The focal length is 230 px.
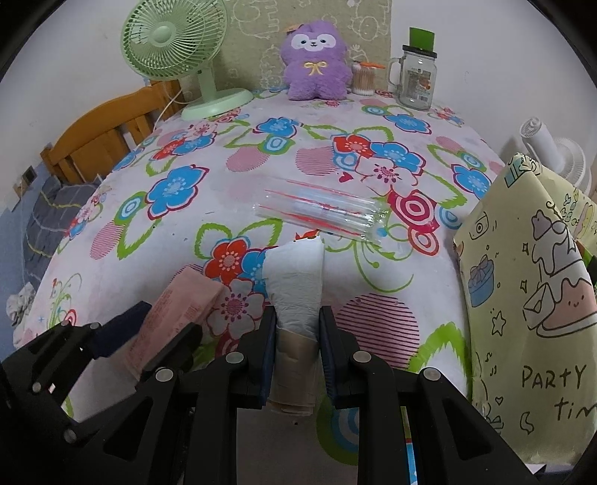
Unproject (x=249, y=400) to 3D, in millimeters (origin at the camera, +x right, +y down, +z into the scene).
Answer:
(-15, 47, 64)

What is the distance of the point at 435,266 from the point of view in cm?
15.0

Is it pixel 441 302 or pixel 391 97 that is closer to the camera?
pixel 441 302

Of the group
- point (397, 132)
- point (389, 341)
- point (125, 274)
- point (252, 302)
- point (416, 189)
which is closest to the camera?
point (389, 341)

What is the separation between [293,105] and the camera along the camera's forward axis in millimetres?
368

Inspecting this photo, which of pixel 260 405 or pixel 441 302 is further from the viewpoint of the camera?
pixel 441 302

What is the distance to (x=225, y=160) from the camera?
0.256 meters

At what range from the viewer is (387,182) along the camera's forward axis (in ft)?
0.682

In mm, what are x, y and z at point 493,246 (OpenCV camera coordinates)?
(115, -6, 97)

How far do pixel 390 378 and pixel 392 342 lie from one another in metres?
0.067

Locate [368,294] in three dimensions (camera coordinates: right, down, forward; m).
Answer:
(0.047, 0.025, 0.144)

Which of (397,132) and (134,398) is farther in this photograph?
(397,132)

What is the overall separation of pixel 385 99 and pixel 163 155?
0.451 metres

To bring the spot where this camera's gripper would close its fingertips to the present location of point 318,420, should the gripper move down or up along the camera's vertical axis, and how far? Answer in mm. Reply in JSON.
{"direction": "down", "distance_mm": 53}

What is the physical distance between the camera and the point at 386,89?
435mm

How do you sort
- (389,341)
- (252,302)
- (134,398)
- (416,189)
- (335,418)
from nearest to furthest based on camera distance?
(134,398) < (335,418) < (389,341) < (252,302) < (416,189)

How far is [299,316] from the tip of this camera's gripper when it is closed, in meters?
0.023

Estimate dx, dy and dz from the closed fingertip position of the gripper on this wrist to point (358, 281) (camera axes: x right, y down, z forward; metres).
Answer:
(0.040, -0.020, 0.021)

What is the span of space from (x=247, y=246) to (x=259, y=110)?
32.6 centimetres

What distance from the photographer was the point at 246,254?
170mm

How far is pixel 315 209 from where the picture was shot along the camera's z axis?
0.566 feet

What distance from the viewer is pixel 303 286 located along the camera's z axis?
11.5 cm

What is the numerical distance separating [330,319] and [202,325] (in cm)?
8.8

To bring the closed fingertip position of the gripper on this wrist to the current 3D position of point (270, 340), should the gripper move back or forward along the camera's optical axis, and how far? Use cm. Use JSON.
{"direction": "back", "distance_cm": 4.0}

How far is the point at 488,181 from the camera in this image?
21.1cm

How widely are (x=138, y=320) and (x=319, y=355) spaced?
122 mm

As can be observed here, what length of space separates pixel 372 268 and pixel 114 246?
0.834 feet
